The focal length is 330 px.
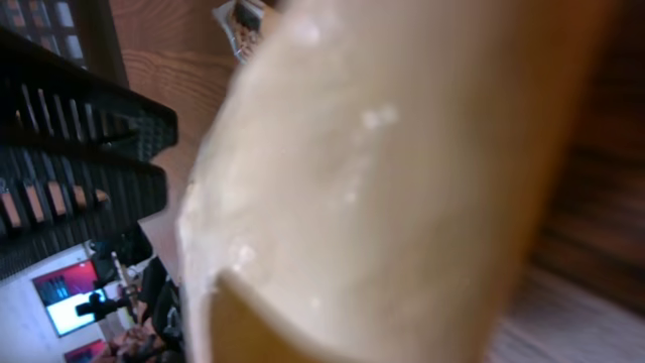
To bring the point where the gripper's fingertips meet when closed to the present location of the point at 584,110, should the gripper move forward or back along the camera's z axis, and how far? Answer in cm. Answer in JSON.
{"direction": "back", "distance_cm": 2.2}

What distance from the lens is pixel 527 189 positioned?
0.279ft

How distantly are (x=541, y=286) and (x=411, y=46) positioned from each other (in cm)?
7.6

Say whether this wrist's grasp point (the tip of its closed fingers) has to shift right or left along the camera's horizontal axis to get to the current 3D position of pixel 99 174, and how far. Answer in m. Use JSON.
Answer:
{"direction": "left", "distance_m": 0.057}

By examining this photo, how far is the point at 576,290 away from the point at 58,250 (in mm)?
138

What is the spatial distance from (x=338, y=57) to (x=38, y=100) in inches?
4.03

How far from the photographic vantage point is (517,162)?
0.08m

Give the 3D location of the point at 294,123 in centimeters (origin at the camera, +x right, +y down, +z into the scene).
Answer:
(-0.9, -2.2, 12.6)

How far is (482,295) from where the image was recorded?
0.10m

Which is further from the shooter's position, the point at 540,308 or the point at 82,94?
the point at 82,94

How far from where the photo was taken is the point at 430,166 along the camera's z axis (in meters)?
0.09

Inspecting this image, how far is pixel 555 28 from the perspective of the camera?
0.07 m

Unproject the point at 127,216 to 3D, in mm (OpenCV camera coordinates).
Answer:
(-55, 10, 94)

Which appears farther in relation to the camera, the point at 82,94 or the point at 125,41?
the point at 125,41

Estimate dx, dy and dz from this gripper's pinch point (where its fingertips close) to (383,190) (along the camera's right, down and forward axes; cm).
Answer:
(2.0, -3.2, 0.9)

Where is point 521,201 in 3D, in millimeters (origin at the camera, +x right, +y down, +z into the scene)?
(54, 6, 87)

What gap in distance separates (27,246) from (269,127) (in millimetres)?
85

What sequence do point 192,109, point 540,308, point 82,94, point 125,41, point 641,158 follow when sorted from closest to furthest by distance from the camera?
1. point 641,158
2. point 540,308
3. point 82,94
4. point 192,109
5. point 125,41

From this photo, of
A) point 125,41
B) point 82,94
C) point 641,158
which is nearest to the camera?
point 641,158

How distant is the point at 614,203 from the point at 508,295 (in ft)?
0.13

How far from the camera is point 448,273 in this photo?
10.1 cm

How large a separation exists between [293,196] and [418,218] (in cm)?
5.0

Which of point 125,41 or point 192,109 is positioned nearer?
point 192,109

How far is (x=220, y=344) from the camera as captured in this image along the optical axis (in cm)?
5.9

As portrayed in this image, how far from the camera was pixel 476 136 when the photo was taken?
8.6 cm

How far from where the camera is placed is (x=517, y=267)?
0.306 ft

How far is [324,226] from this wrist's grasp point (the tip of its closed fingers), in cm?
3.1
